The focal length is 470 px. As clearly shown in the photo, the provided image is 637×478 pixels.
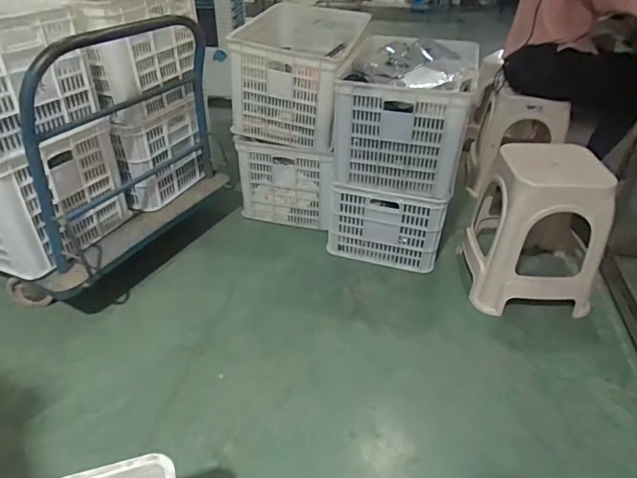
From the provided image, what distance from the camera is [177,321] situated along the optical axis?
1448 millimetres

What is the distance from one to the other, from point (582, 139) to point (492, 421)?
137.7 cm

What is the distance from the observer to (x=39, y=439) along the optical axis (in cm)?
113.8

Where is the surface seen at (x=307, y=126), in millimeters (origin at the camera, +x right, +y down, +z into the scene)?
(-36, -389, 1609)

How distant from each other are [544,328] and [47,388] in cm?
144.4

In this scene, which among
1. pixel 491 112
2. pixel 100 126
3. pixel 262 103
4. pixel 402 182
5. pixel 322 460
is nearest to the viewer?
pixel 322 460

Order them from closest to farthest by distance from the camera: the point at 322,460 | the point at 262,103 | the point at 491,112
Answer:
the point at 322,460, the point at 262,103, the point at 491,112

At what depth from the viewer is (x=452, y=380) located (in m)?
1.276

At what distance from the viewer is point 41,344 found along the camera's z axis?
1350 millimetres

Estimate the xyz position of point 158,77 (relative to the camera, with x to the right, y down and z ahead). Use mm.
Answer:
(-483, -488, 1406)

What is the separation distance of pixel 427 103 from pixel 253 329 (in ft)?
2.757

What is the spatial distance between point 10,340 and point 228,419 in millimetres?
693

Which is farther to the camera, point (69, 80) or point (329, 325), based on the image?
point (329, 325)

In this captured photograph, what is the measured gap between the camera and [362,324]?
4.704ft

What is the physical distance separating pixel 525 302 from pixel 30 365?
1.464m

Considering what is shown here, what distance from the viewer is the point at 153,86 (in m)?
1.403

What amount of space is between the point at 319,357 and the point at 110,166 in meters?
0.850

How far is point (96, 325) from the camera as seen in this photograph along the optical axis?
143.1 centimetres

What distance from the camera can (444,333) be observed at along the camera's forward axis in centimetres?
140.8

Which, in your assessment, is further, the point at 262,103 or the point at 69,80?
the point at 262,103

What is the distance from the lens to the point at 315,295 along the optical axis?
154.3 centimetres

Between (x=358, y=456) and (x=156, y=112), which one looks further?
(x=156, y=112)

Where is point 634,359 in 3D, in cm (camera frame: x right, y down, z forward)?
(90.5, 34.4, 133.4)
